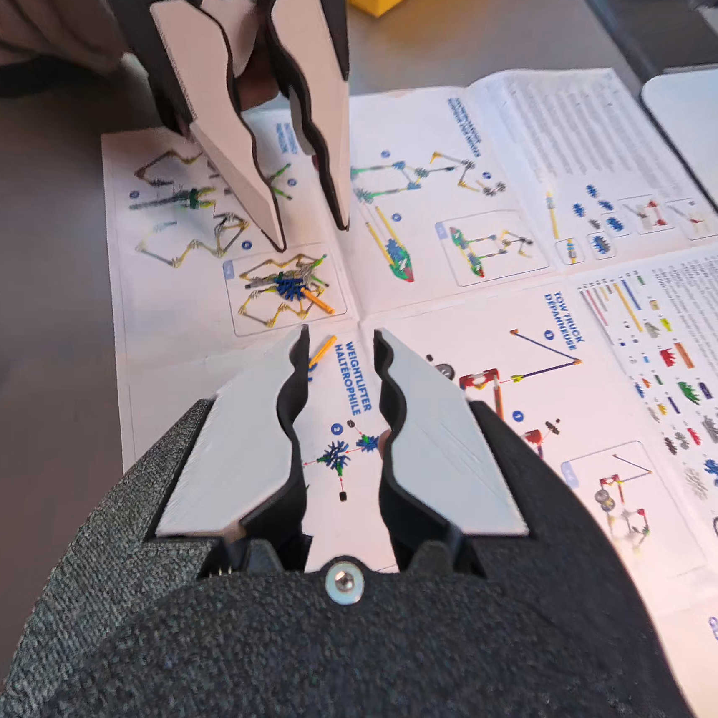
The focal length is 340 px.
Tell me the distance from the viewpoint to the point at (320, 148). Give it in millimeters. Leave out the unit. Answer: 171
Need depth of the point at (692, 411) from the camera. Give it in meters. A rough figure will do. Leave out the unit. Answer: 0.21
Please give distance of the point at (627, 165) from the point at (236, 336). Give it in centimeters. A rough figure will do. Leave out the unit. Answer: 33
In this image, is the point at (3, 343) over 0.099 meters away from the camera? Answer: yes
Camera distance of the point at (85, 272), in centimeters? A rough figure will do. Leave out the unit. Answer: 20
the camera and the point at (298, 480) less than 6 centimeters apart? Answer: no
